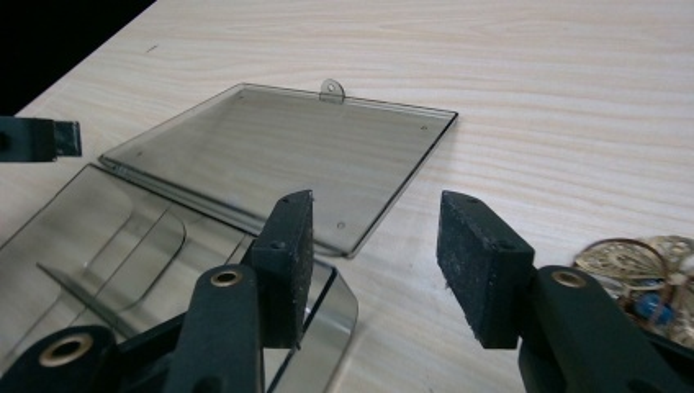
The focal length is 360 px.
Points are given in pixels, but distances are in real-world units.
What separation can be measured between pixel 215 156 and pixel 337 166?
9.7 cm

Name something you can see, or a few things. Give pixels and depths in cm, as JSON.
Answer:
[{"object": "small gold-coloured trinket", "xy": [647, 266], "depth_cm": 13.0}]

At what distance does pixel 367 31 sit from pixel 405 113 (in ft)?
0.357

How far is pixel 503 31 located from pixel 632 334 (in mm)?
242

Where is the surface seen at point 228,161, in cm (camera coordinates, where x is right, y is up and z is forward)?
(-8.1, 2.5, 24.6)

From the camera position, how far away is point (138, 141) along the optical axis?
0.965 feet

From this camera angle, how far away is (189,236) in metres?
0.214

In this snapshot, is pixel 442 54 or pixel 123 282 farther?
pixel 442 54

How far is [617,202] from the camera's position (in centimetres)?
15.6

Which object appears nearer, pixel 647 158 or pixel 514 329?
pixel 514 329

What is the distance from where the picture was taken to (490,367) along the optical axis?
134mm

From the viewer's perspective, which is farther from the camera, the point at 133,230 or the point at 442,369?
the point at 133,230

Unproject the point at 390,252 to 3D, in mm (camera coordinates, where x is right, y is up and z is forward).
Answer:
(22, -27, 173)

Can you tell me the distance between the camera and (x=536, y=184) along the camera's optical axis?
0.172 meters

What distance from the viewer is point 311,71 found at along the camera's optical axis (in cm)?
28.2

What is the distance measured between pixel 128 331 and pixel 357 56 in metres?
0.237

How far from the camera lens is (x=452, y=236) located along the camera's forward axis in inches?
3.63

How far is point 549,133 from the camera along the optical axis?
187mm
